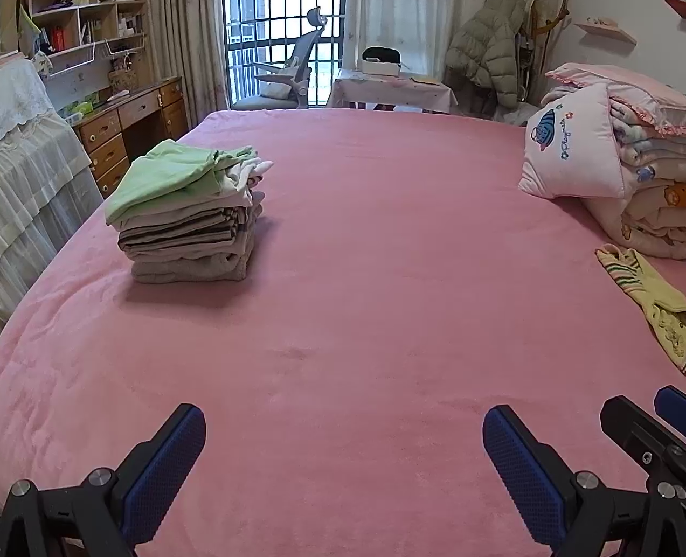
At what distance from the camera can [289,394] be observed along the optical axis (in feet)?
1.334

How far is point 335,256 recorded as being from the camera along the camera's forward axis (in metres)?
0.616

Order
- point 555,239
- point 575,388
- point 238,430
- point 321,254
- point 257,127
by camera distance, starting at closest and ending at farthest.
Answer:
point 238,430, point 575,388, point 321,254, point 555,239, point 257,127

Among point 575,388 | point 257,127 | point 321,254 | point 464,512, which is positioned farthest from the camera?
point 257,127

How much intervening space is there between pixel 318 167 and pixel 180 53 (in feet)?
6.587

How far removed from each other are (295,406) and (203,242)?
0.297 m

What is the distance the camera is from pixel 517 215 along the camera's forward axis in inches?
31.21

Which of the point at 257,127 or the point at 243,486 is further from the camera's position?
the point at 257,127

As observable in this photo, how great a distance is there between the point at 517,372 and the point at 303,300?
1.160ft

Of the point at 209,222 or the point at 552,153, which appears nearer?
the point at 209,222

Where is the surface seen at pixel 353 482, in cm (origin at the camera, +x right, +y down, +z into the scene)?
(1.3, 22.8, 32.4)

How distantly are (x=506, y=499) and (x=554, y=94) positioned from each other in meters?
1.358

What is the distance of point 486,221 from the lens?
0.750m

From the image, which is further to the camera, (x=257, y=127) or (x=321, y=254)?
(x=257, y=127)

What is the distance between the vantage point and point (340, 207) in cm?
74.8

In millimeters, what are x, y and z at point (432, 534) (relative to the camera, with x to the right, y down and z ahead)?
(101, 277, 276)

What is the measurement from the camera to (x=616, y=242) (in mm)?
766

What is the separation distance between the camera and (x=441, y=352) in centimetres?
46.4

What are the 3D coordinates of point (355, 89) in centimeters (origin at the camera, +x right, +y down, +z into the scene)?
(7.0, -106.4, 165.8)

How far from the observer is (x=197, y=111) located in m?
2.167

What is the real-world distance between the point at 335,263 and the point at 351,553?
0.462 meters

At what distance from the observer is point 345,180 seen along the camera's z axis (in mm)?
853

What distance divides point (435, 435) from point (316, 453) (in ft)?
0.489
